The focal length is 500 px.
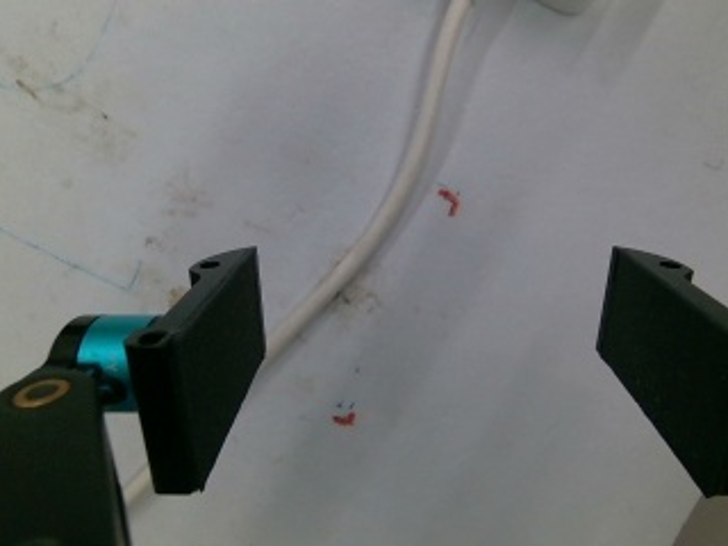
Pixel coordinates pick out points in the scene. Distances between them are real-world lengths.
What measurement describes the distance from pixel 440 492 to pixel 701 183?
0.16 metres

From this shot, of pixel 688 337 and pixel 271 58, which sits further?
pixel 271 58

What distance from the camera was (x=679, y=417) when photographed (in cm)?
8.1

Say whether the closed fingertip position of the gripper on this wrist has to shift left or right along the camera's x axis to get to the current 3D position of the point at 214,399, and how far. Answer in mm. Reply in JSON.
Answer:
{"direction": "left", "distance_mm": 41}

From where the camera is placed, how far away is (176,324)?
0.253 ft

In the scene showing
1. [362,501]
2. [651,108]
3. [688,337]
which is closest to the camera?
[688,337]

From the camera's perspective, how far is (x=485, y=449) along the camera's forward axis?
19.8 cm

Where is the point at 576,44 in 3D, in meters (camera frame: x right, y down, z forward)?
(0.081, -0.087, 0.183)

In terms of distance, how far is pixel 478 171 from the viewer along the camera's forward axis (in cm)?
19.0

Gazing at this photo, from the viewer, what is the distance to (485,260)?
192 mm

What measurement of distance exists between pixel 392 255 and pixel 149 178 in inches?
4.01

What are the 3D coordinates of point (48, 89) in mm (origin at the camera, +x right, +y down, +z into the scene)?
(-125, -73, 202)

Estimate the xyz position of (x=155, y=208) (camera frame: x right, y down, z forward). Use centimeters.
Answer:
(-8.3, -2.6, 20.2)

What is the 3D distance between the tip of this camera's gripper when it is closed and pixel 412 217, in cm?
8.6

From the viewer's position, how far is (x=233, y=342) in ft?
0.31

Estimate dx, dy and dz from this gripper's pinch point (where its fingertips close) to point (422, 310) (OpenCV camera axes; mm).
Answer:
(8, 7, 83)

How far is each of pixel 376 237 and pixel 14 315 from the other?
0.15 metres

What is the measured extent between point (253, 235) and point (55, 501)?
15.4 cm

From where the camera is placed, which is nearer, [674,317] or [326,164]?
[674,317]

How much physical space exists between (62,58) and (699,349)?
234 mm

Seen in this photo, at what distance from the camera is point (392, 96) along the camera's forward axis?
0.624 ft

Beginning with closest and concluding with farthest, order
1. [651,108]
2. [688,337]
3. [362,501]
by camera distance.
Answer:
[688,337] → [651,108] → [362,501]

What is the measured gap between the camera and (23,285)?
0.21 m

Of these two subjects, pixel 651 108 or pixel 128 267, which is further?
pixel 128 267

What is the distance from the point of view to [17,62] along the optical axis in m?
0.20

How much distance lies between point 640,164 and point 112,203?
8.22 inches

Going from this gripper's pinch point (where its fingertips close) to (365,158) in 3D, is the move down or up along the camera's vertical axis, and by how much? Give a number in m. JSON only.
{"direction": "up", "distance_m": 0.052}
